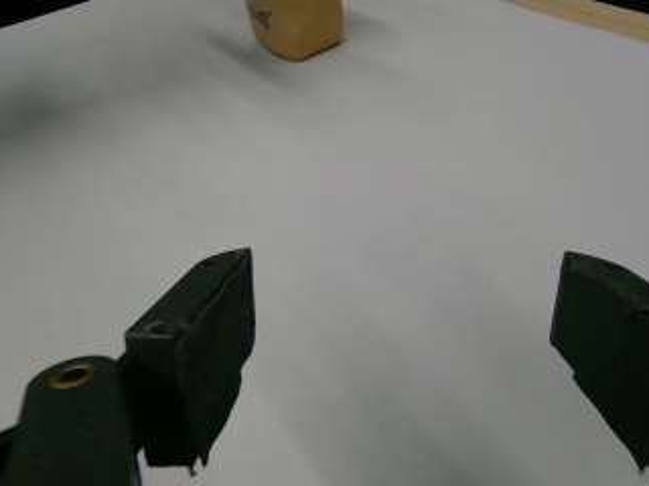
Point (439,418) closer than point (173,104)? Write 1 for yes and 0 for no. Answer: 1
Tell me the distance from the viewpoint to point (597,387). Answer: About 8 cm.
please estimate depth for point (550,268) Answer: About 20 cm.
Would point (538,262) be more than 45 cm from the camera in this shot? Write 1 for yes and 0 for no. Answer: 0
